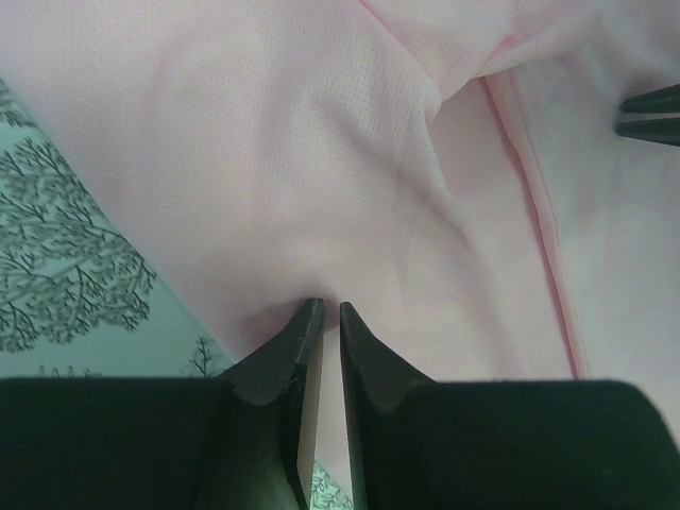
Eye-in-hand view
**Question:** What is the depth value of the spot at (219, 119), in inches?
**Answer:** 4.9

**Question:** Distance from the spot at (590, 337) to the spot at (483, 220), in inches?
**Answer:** 3.9

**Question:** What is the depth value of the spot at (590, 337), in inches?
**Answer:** 8.3

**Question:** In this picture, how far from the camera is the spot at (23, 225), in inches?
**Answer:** 4.4

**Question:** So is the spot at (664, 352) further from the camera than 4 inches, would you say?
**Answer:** Yep.

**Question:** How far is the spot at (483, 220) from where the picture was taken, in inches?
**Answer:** 6.6

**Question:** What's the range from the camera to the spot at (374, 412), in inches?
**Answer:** 1.9

